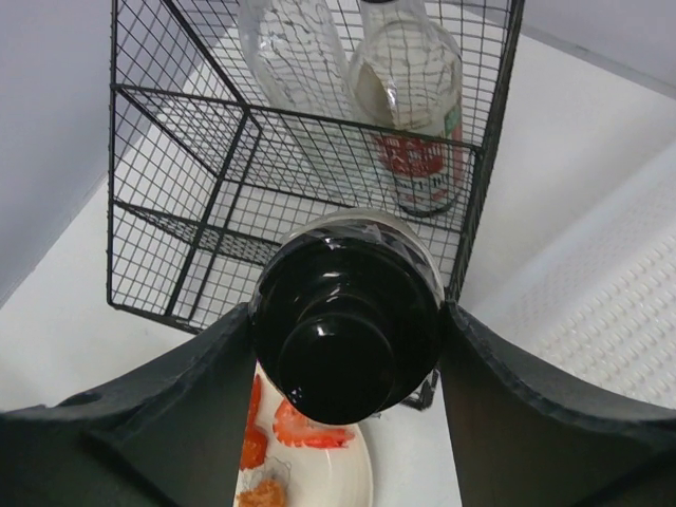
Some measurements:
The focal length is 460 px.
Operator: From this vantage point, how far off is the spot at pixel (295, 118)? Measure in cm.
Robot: 28.0 cm
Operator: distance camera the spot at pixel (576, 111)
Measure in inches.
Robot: 17.2 in
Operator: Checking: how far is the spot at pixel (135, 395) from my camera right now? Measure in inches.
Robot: 3.0 in
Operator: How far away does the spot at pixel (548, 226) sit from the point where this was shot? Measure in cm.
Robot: 41.2 cm
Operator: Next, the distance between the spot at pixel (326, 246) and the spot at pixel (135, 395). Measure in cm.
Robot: 6.8 cm
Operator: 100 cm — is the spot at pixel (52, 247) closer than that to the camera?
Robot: Yes
